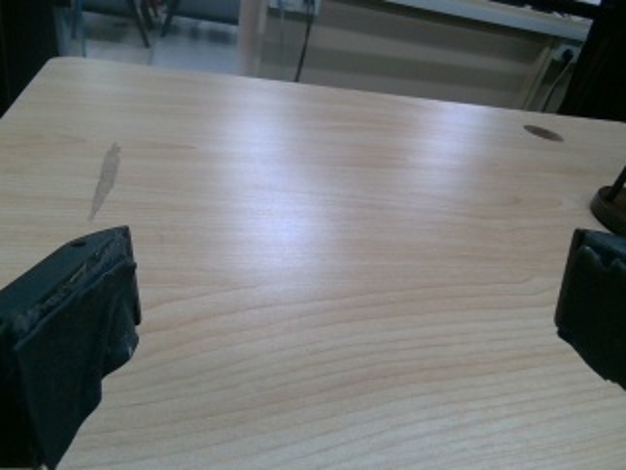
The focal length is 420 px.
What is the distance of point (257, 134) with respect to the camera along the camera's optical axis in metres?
0.345

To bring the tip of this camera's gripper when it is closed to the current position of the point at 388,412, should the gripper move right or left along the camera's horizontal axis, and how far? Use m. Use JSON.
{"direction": "right", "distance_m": 0.020}

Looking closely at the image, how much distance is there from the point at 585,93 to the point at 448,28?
1.717 feet

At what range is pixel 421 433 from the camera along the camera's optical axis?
0.152 m

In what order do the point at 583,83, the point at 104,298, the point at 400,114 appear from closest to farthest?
the point at 104,298, the point at 400,114, the point at 583,83

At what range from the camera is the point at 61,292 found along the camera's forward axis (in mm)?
63

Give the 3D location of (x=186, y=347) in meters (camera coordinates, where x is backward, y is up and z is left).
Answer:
(-0.162, -0.043, 0.049)

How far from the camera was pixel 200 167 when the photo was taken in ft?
0.921

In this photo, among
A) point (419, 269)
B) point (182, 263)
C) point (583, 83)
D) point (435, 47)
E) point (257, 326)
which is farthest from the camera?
point (435, 47)

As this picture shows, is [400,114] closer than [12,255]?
No

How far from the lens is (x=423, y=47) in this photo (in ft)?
5.272

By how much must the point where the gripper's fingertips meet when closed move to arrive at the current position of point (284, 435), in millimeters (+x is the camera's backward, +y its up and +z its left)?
(-28, -61, 17)

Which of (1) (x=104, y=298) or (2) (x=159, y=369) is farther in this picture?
(2) (x=159, y=369)

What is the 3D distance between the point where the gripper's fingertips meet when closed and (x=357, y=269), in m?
0.113

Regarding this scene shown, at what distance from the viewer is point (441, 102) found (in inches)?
21.48

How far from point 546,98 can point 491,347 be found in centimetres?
192.0

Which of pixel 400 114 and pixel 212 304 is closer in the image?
pixel 212 304

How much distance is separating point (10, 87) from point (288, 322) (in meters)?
1.248

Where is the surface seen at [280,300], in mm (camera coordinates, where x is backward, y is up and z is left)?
(-193, -30, 15)

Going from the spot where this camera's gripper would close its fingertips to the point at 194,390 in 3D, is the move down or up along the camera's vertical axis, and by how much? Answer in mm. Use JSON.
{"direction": "down", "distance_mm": 48}

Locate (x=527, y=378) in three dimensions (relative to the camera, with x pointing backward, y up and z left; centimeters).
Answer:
(-18.5, -6.2, -9.2)

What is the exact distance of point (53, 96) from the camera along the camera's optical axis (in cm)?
32.8

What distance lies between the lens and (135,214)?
225 millimetres

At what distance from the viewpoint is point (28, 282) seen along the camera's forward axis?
0.064 meters

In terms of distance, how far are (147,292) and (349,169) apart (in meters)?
0.191

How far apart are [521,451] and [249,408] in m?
0.100

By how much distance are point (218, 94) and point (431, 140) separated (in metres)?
0.213
